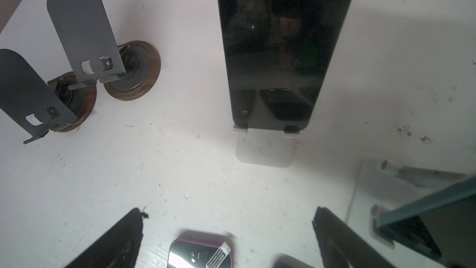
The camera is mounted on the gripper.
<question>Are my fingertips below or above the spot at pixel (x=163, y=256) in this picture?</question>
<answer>Above.</answer>
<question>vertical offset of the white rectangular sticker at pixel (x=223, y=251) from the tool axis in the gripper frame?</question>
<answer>Down: 11.4 cm.</answer>
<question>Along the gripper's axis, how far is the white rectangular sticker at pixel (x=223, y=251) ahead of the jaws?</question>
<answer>Roughly 4.5 cm.</answer>
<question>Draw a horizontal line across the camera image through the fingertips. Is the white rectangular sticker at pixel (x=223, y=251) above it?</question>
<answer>No.</answer>
